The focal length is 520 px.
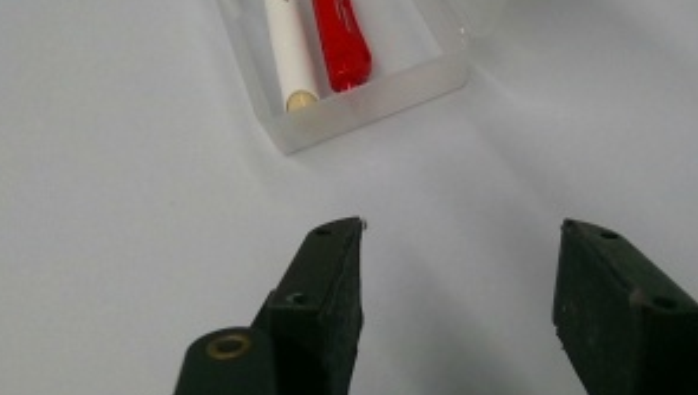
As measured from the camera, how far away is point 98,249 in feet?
0.577

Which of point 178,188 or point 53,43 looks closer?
point 178,188

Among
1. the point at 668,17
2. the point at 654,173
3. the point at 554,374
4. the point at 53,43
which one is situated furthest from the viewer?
the point at 53,43

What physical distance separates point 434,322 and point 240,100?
10.8 centimetres

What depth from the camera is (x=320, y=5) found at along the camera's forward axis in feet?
0.642

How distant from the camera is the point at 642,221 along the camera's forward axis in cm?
14.5

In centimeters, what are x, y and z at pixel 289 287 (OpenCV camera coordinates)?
(-0.9, 1.4, 7.9)

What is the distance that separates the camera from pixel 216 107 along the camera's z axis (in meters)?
0.195

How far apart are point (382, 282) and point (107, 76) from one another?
13.8cm

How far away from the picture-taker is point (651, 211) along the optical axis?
0.146 metres

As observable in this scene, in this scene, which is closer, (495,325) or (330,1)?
(495,325)

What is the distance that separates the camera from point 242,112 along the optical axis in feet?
0.628

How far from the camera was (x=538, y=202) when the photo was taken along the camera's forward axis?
0.505 feet

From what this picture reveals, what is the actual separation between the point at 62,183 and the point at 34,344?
5.6cm

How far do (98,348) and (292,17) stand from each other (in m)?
0.130

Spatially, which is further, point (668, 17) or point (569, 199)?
point (668, 17)

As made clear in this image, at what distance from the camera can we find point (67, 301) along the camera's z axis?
16.9 centimetres

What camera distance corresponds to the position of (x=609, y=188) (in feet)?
0.498

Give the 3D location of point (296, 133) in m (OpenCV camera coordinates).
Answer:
(-0.017, -0.021, 0.176)

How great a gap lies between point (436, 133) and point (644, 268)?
104 mm

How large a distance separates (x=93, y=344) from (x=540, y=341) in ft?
0.431

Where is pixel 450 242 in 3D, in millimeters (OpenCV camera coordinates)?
(31, 14, 154)

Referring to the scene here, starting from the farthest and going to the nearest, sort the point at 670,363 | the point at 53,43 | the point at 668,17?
the point at 53,43, the point at 668,17, the point at 670,363
